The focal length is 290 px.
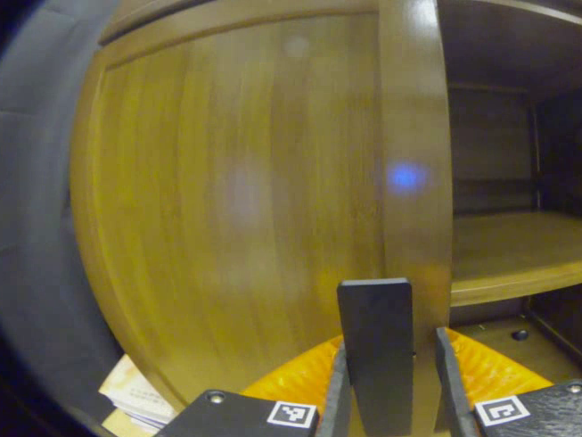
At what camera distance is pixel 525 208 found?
39.2cm

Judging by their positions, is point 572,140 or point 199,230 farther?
point 572,140

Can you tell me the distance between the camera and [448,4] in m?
0.120

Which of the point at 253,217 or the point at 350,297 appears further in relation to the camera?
the point at 253,217

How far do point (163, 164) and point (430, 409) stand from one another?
0.245 m

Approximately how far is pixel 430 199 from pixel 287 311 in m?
0.109

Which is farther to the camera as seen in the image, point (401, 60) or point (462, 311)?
point (462, 311)

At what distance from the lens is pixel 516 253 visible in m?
0.185

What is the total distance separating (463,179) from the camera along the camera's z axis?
419mm

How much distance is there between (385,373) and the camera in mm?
113

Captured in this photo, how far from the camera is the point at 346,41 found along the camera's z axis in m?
0.125

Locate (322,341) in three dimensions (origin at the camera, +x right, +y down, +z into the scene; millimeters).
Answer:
(14, 85, 161)

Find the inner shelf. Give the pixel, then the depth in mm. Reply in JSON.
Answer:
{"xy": [539, 251], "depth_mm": 177}

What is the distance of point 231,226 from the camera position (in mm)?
160

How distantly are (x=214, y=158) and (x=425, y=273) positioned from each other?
0.132 metres

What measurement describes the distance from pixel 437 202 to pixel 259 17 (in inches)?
6.32

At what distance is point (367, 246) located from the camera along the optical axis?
0.142 metres

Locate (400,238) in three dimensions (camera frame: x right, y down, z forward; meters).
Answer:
(0.052, 0.012, 0.130)
